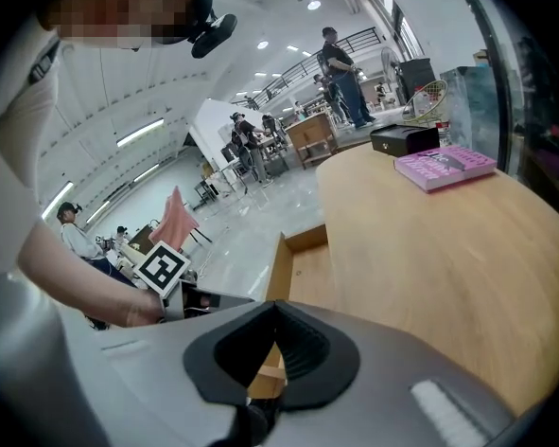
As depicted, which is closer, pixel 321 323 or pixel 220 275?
pixel 321 323

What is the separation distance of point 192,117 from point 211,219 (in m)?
3.300

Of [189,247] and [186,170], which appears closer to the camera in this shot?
[189,247]

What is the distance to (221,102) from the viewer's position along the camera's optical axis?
3.811 m

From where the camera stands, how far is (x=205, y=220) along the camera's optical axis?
3.233m

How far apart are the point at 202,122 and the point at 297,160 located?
3.374m

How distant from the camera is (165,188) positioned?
4.335 meters

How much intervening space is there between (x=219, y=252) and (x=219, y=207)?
222.1cm

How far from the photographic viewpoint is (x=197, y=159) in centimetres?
473.5

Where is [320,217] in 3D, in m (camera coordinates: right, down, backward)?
(0.332, -0.051, -1.141)

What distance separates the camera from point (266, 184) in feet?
9.897

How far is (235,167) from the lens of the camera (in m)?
3.856

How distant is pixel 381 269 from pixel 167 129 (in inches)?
220.34

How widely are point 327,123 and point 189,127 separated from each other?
14.320ft

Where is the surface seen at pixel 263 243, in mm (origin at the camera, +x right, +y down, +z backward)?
(-142, 180, -1239)

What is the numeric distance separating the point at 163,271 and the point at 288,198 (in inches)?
66.01

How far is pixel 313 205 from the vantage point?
4.385 feet

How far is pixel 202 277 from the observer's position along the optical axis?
1262 mm

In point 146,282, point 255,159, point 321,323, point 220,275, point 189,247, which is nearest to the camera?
point 321,323

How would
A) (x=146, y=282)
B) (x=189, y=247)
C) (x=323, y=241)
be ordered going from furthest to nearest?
(x=189, y=247) > (x=323, y=241) > (x=146, y=282)

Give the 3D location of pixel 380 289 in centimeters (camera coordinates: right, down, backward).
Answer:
(12.8, 8.1, -14.8)

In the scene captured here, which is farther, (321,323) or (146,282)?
(146,282)

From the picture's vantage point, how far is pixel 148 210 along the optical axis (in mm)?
3960
